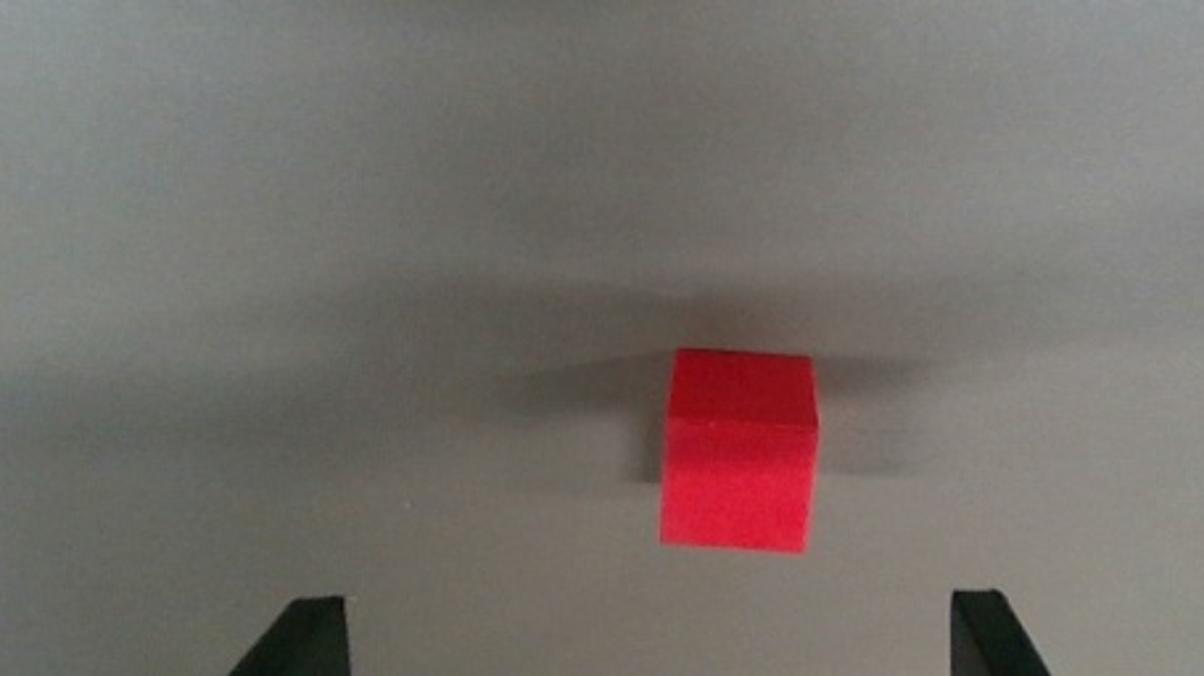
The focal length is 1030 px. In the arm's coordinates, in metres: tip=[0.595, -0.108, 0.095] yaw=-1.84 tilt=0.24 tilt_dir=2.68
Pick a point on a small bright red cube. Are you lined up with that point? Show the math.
Small bright red cube: pixel (745, 405)
Spot straight below the gripper: (690, 333)
Error right in the picture ≈ 0.014 m
Error up in the picture ≈ -0.006 m
Picture right, in the arm's axes = (cos(yaw), sin(yaw)) = (cos(-1.84), sin(-1.84)) = (-0.266, -0.964)
Picture up, in the arm's axes = (-sin(yaw), cos(yaw)) = (0.964, -0.266)
Move = error right × picture right + error up × picture up = 0.014 × (-0.266, -0.964) + (-0.006) × (0.964, -0.266) = (-0.010, -0.012) m
New position = tip + move = (0.595, -0.108) + (-0.010, -0.012) = (0.585, -0.120) m
Distance to move = √((-0.010)² + (-0.012)²) = 0.016 m
Lined up (within 0.02 m)? 0.016 < 0.02, so yes
